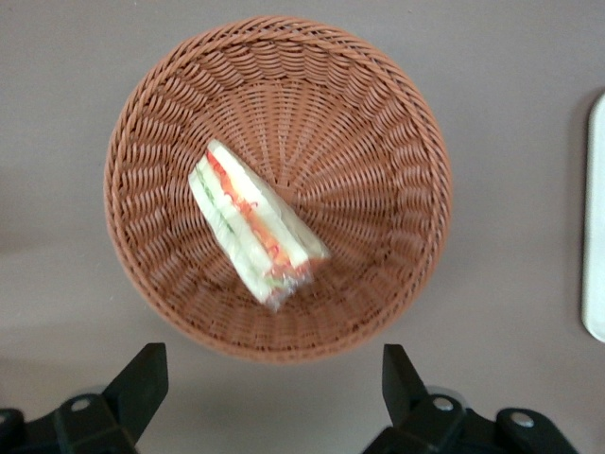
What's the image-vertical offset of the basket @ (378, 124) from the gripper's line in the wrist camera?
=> Shift 119 mm up to line up.
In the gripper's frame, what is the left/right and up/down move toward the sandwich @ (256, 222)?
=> Approximately 22 mm left and 41 mm up.
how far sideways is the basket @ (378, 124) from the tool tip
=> Estimate: 78 mm right.
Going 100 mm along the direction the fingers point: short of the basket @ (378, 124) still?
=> Yes.
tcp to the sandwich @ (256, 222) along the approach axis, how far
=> 111 mm in the pointing direction.
